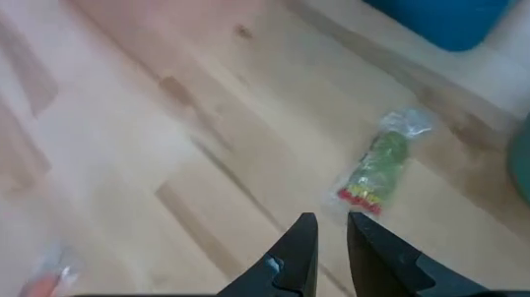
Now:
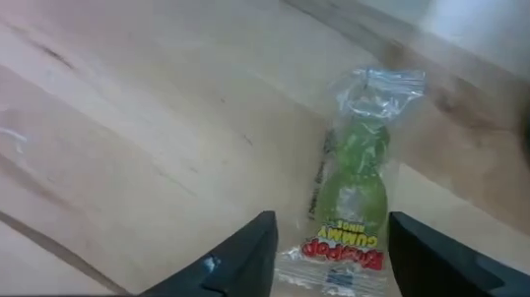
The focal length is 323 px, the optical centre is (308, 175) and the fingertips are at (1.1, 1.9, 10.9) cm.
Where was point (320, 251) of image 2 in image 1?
[346, 196]
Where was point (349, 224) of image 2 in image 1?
[366, 187]
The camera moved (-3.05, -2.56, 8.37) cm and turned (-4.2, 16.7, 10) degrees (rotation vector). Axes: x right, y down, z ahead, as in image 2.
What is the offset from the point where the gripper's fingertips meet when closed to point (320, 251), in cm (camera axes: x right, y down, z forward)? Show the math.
Match in image 1: (346, 196)
Lens distortion: small
Without the rotation = (346, 196) rotated by (4.2, -16.7, -10) degrees = (253, 174)
Disparity in y = 174 − 251 = -77 px
Pixels from centre = 174 − 175 = -1 px
Depth = (focal length × move down − pixels from centre × move ahead) / disparity = (323 × (-2.56) − (-1) × 8.37) / (-77) = (-826.88 − (-8.37)) / (-77) = -818.51 / (-77) = 10.6 cm
Right of the camera = (x − centre x) × depth / focal length = (320 − 308) × 10.6 / 323 = 0.4 cm
Down from the camera = (y − centre y) × depth / focal length = (251 − 175) × 10.6 / 323 = 2.5 cm
Offset = (right, down, depth) − fingertips = (0.4, 2.5, 10.6) − (1.1, 1.9, 10.9) = (-0.7, 0.6, -0.3) cm
Between the fingers? yes
